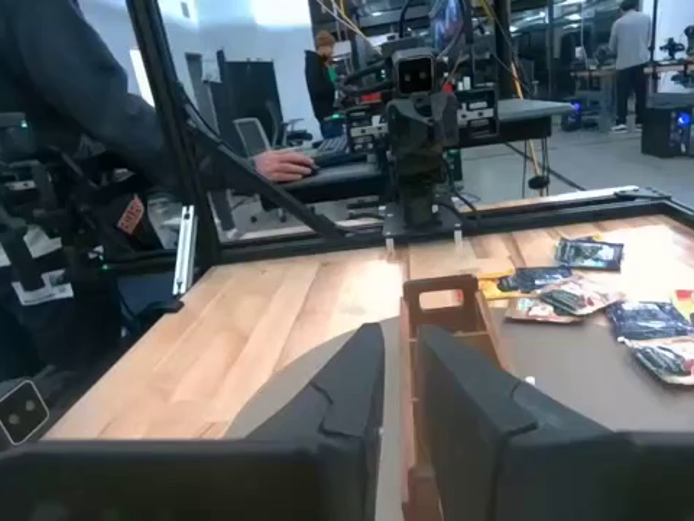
Query: Estimate the camera's range to pixel column 336, row 310. Use mm.
Result: 563
Query: Which one is farther, camera-wise: pixel column 573, row 62 or pixel column 571, row 365?
Result: pixel column 573, row 62
Query: Which one is more distant from the lens: pixel column 392, row 214 or pixel column 571, row 39?
Result: pixel column 571, row 39
Query: Which one is deeper in the image, pixel column 563, row 303 or pixel column 633, row 164?
Result: pixel column 633, row 164
